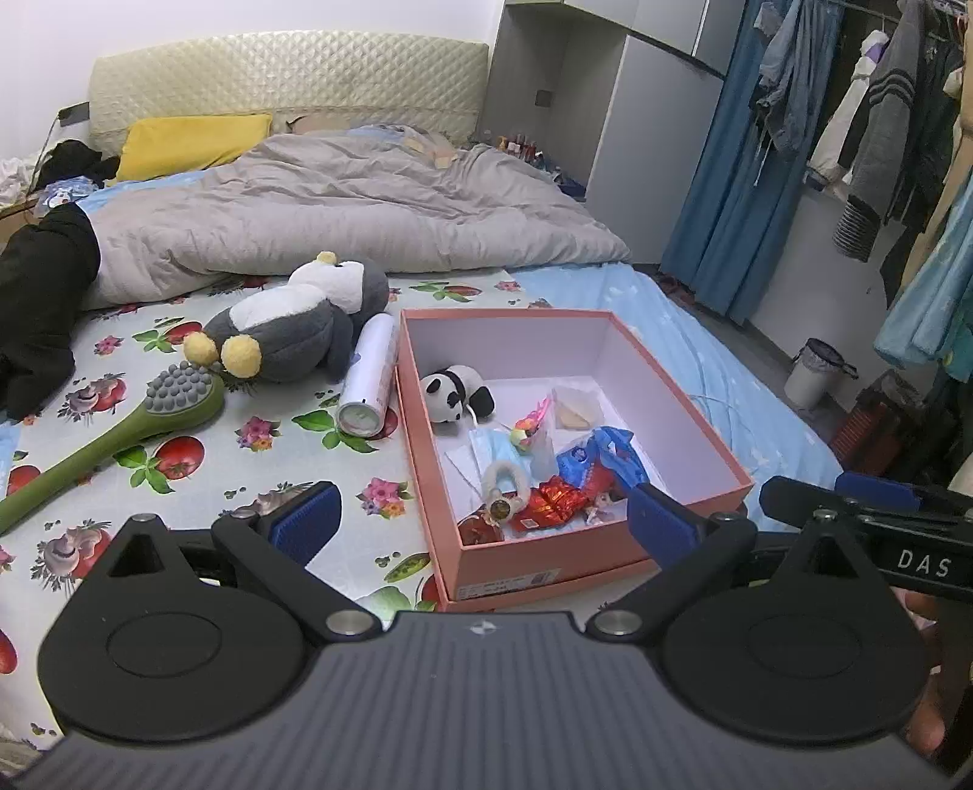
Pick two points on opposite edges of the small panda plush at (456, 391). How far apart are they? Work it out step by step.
Real span ≈ 6.5 cm
Endpoints: (450, 366), (462, 414)
Span in the image = √((462 - 450)² + (414 - 366)²) = 49 px
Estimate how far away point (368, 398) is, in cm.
51.8
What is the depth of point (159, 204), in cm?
87.6
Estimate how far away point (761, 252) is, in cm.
199.7
